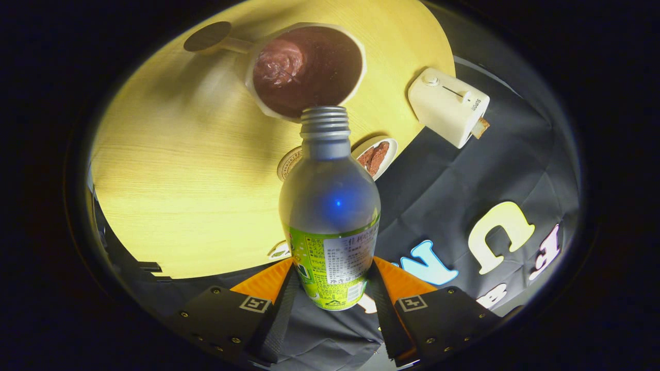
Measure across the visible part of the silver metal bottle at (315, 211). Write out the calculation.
Physical size: about 5.6 cm
Opposite edges: (281, 220), (378, 195)
Size in pixels = sqrt((378 - 281)^2 + (220 - 195)^2) = 100 px
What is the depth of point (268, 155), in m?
0.259
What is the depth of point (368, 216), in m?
0.086
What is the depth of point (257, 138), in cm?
22.3
